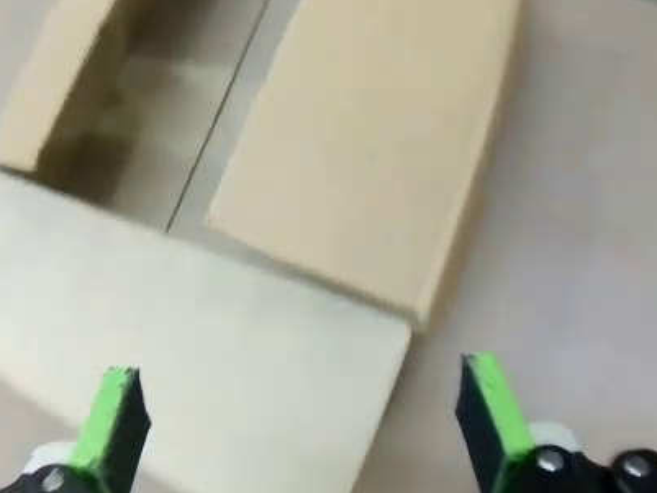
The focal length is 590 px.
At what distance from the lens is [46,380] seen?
341 mm

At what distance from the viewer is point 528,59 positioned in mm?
419

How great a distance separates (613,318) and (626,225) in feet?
0.21

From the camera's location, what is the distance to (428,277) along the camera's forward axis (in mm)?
295

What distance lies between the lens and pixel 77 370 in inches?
13.23

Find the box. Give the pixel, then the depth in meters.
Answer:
(241, 161), 0.305 meters

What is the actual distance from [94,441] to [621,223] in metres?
0.37

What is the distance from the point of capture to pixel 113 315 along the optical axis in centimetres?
33.8

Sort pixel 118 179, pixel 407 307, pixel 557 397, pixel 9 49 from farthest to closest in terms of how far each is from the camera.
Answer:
pixel 9 49, pixel 118 179, pixel 557 397, pixel 407 307

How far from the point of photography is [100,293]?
1.128ft

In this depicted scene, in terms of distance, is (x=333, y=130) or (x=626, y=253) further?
(x=626, y=253)

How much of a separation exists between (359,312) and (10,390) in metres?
0.34

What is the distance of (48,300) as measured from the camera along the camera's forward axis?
0.35 meters

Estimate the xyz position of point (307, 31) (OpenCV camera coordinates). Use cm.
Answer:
(-1.1, -11.9, 31.5)

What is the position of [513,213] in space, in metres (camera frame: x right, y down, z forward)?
(0.128, -0.021, 0.397)

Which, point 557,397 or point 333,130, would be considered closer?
point 333,130

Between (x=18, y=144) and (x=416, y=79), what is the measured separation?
25.3cm

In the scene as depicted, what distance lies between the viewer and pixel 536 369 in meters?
0.37
